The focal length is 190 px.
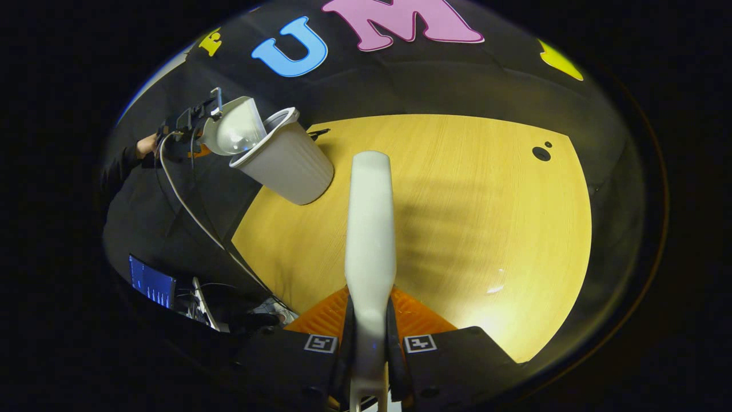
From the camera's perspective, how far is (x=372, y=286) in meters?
0.10

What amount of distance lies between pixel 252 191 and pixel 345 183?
0.69 m

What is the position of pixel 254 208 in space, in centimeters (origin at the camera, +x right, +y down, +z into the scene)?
(-47.3, -1.2, 66.2)

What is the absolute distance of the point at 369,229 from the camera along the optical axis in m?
0.12

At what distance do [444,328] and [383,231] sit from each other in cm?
8.1

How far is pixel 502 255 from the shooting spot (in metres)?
0.26

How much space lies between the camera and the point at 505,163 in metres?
0.33

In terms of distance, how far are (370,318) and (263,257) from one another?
1.744ft

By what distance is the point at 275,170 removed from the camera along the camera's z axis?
385 mm

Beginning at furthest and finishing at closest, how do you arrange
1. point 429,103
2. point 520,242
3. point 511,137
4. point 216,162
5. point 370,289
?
point 216,162, point 429,103, point 511,137, point 520,242, point 370,289

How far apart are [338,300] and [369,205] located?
3.17 inches

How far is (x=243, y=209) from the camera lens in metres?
0.86

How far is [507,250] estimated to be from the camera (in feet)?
0.83

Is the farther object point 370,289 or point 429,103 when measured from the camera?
point 429,103

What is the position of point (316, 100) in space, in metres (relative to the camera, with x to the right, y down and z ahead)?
(-0.210, -0.517, 0.612)

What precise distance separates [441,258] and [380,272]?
244 mm

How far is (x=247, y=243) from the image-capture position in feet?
1.88

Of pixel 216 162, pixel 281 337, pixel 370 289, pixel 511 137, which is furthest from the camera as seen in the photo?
pixel 216 162

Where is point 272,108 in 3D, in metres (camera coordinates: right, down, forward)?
(-0.421, -0.515, 0.612)

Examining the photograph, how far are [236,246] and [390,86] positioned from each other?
2.919ft

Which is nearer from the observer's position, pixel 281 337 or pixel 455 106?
pixel 281 337

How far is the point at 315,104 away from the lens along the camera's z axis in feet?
2.09

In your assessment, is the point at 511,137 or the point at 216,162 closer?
the point at 511,137
